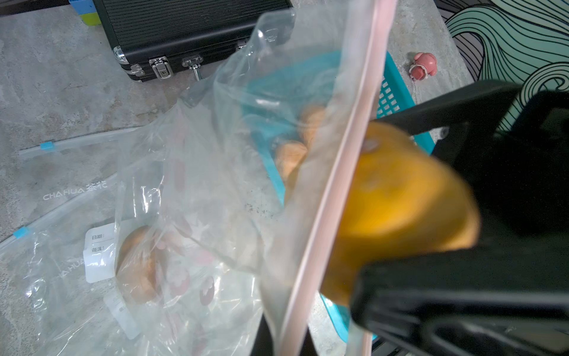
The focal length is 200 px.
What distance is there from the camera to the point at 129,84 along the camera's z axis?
0.342m

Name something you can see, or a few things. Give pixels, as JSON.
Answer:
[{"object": "pink zip strip", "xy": [344, 154]}, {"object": "clear zipper bag", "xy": [215, 148]}]

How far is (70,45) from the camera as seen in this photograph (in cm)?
33.2

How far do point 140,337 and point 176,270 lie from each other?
0.101 m

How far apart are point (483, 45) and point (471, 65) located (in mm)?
44

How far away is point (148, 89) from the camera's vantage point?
1.136 feet

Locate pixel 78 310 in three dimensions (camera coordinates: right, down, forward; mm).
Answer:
(-288, 171, 282)

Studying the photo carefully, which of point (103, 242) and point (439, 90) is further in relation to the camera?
point (439, 90)

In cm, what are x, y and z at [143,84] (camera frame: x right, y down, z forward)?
(-23.9, -15.9, 34.6)

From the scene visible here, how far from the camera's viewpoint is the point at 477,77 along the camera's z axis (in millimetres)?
541

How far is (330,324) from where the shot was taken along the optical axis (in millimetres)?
349

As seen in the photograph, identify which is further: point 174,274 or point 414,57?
point 414,57

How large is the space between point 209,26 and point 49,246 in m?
0.389

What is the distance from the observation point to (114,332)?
0.939 ft

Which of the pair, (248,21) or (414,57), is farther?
(414,57)

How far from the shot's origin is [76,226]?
0.971ft

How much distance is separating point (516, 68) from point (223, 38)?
0.677 metres

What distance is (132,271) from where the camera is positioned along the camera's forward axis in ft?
0.943
